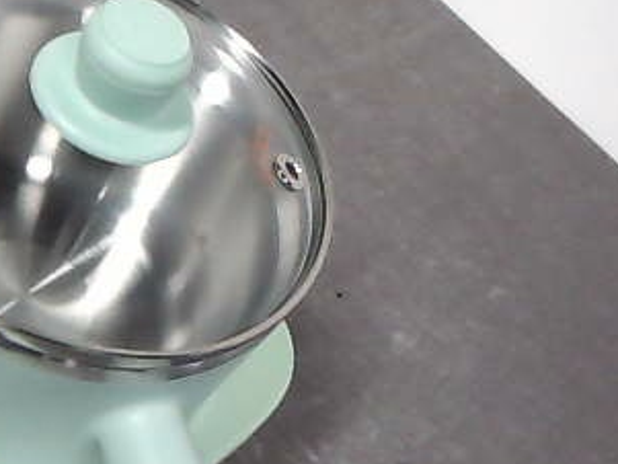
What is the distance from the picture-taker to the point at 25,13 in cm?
31.8

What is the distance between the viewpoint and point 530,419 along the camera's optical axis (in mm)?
507

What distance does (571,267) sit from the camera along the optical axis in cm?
60.5

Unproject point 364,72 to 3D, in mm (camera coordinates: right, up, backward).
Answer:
(35, 105, -627)

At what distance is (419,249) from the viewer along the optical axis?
54.8 centimetres

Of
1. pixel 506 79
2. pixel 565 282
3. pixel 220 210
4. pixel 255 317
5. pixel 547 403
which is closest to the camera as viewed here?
pixel 255 317

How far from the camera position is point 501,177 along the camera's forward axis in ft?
2.058

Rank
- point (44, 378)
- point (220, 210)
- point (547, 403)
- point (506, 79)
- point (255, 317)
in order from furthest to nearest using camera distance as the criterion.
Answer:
1. point (506, 79)
2. point (547, 403)
3. point (220, 210)
4. point (255, 317)
5. point (44, 378)

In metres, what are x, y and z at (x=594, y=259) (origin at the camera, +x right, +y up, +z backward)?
(0.179, -0.019, -0.620)

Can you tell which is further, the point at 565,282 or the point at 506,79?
the point at 506,79

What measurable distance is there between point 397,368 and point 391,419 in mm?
32

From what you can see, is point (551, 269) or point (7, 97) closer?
point (7, 97)

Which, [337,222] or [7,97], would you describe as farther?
[337,222]

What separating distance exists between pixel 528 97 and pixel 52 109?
1.667 feet

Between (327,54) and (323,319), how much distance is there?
0.213 metres

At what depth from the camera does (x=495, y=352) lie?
1.724 feet

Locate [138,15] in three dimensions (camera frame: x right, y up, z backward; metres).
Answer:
(-0.046, 0.059, -0.252)

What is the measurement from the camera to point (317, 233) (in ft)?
0.982

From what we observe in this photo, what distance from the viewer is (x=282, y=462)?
415 millimetres

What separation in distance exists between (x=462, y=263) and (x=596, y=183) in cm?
16.6

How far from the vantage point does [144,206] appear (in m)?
0.296

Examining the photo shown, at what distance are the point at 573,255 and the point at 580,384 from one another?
10.1 centimetres

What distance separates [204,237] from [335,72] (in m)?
0.335
